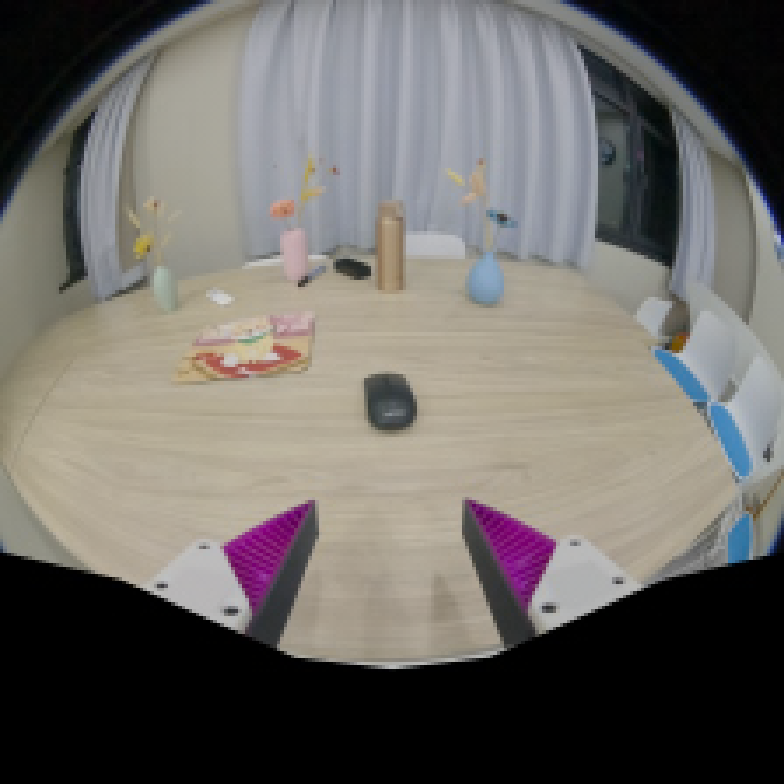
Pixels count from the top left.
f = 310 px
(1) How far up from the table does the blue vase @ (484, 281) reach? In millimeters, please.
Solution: 110
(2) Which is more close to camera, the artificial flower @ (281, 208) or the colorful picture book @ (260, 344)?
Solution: colorful picture book
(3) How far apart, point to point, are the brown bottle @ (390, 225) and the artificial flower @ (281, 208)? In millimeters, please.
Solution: 273
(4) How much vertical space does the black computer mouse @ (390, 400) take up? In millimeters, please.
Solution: 35
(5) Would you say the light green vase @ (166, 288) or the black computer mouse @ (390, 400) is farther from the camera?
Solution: light green vase
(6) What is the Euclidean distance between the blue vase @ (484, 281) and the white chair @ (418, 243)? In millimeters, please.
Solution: 763
